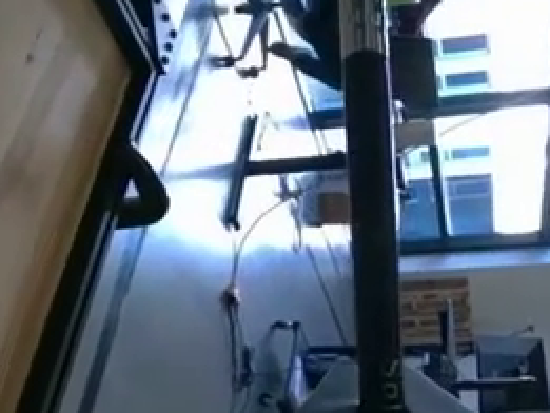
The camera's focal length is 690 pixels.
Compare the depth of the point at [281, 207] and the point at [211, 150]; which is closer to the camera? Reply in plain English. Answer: Pretty sure it's the point at [211, 150].
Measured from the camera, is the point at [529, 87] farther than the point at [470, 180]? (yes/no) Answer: no
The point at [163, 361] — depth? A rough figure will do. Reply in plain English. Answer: 2.5 m, roughly.
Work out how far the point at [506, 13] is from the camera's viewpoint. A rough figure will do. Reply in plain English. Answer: It's 4.0 m away.
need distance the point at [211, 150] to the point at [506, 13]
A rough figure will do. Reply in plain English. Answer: I get 2.0 m.
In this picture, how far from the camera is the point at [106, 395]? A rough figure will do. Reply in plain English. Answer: 2.1 m.
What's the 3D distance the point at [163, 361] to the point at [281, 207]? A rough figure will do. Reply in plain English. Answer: Somewhere around 1.7 m.
